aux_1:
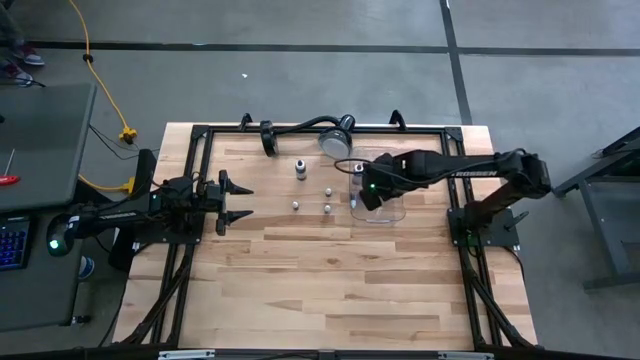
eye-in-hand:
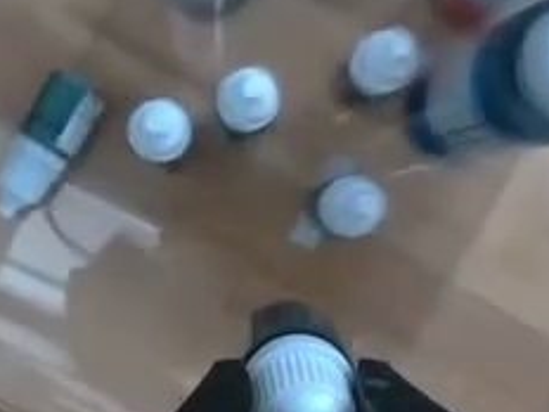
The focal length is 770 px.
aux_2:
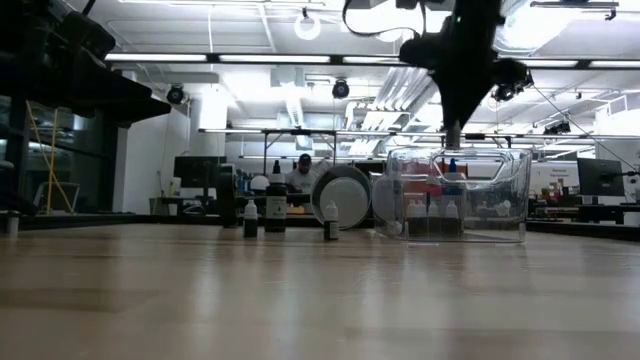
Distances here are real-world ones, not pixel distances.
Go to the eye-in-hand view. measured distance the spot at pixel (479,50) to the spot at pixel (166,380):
14.4 cm
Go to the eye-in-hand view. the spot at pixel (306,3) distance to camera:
26.9 cm
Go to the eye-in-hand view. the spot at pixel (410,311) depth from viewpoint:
26.8 cm
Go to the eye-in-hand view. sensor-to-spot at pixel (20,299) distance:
25.3 cm
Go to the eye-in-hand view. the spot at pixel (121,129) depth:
26.0 cm
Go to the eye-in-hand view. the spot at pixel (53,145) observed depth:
23.6 cm
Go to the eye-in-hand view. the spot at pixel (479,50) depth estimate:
20.7 cm
